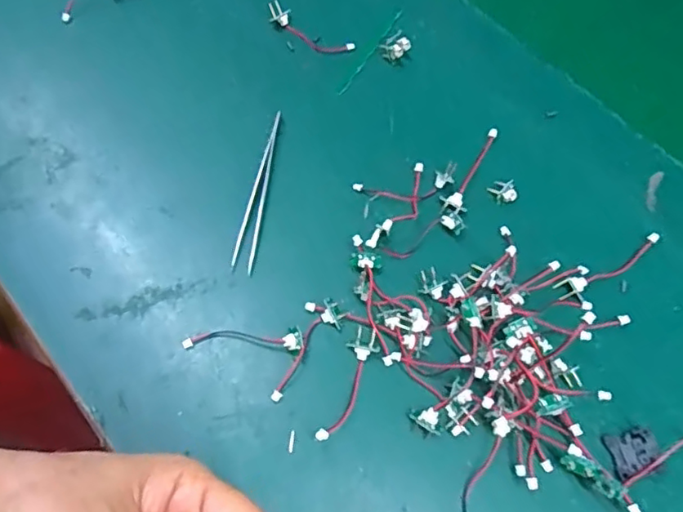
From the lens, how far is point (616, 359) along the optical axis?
30.7 centimetres

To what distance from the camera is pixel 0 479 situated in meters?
0.21

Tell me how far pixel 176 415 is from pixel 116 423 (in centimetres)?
2.9

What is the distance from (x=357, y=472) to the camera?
0.27 m

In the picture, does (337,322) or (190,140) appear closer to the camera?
(337,322)

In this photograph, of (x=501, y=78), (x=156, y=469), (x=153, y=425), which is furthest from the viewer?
(x=501, y=78)

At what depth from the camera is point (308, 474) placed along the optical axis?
27.2 centimetres

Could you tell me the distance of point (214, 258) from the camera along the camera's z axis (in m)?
0.31

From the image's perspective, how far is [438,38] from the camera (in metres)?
0.40

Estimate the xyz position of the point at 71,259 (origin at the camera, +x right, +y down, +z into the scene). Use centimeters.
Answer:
(-14.9, 0.2, 30.6)

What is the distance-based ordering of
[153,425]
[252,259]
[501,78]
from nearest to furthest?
[153,425] < [252,259] < [501,78]

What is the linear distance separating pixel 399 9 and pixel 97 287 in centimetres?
27.2

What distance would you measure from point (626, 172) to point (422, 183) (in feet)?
0.41

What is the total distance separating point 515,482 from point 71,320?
23.2 centimetres

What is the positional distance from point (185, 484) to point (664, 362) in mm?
245

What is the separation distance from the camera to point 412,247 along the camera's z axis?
1.068 ft

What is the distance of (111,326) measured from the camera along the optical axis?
0.29 m

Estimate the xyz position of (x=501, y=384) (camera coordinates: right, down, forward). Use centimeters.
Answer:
(7.4, 6.0, 27.9)

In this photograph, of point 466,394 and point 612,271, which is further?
point 612,271

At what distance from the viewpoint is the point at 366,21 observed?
390mm

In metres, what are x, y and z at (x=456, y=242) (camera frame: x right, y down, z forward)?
(0.063, -0.007, 0.327)

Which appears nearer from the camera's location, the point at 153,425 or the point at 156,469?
the point at 156,469

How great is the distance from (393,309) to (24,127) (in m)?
0.25
